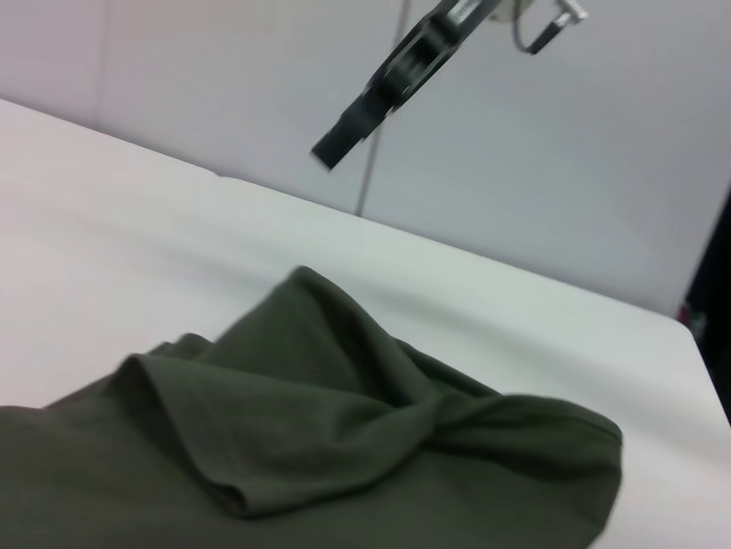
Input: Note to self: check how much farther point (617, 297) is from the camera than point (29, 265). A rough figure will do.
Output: 29 centimetres more distance.
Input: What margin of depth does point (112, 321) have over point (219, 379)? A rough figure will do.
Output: Around 13 centimetres deeper.
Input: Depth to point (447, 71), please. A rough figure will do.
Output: The camera is 77 centimetres from point (447, 71).
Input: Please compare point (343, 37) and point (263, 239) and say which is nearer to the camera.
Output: Should be point (263, 239).
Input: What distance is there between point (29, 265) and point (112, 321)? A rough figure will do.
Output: roughly 10 centimetres
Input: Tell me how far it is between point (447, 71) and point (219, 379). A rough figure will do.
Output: 55 centimetres or so.
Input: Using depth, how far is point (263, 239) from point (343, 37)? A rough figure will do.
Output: Somewhere around 27 centimetres.
